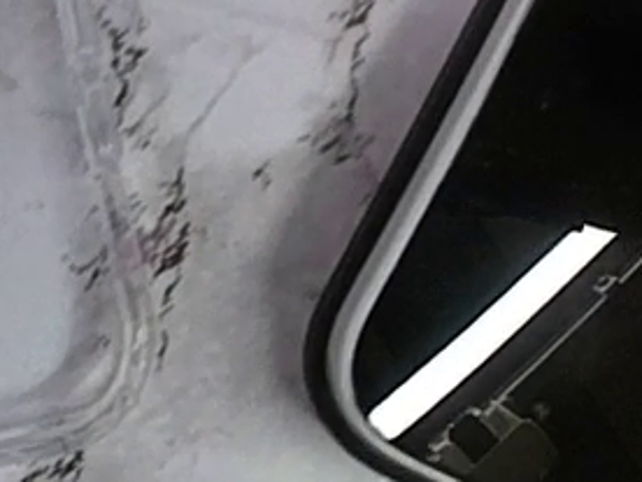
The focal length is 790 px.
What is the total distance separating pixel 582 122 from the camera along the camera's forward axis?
0.295 ft

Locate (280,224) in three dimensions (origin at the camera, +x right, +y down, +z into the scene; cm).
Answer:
(-0.5, -0.2, 10.1)

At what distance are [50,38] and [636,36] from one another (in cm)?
7.5

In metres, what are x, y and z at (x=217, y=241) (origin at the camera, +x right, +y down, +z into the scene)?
(-0.013, 0.000, 0.099)

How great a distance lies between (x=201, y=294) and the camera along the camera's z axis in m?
0.099

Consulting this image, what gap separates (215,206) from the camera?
99 mm

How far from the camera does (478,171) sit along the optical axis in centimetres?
8.7

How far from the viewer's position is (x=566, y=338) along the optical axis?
0.091 meters

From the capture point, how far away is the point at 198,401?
0.099 m

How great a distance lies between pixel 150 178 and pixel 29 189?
16mm

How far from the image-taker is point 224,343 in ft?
0.326

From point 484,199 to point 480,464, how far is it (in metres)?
0.031

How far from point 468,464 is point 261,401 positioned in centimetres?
2.8

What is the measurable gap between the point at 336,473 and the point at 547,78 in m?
0.057

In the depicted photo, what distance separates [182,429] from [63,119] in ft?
0.140

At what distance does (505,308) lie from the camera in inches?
3.50

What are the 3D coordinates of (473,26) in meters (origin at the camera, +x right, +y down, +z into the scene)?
(0.020, -0.027, 0.097)

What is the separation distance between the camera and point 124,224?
3.84 inches
